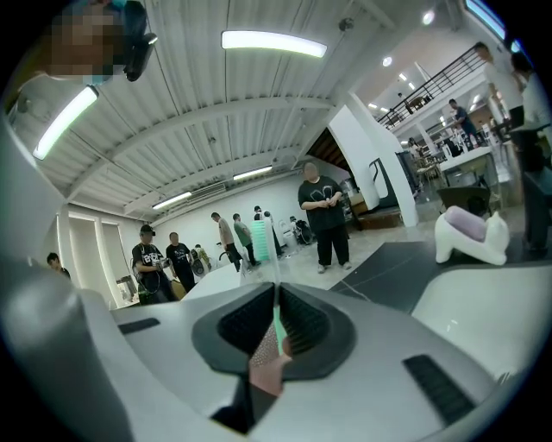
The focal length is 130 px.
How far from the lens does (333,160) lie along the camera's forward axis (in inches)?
141.84

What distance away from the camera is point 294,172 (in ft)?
13.953

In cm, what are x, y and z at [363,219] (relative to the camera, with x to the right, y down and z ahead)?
(180.8, 1.6, 241.1)

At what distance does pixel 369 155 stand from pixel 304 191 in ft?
6.512

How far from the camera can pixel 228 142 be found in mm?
2296

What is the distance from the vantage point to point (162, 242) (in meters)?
3.289

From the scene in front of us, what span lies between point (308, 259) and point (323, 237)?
101.1cm

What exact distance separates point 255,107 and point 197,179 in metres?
2.091

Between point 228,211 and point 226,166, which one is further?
point 228,211

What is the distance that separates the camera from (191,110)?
127.7cm

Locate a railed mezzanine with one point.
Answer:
(431, 87)

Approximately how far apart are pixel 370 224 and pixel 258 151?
3032mm

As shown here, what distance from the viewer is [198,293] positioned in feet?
3.634

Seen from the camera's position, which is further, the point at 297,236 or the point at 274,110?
the point at 297,236

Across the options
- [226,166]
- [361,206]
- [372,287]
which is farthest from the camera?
[226,166]

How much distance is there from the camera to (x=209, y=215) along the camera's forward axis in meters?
3.682

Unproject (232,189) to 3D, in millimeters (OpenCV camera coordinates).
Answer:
(-1338, -896, 3790)

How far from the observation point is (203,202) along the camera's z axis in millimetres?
3567
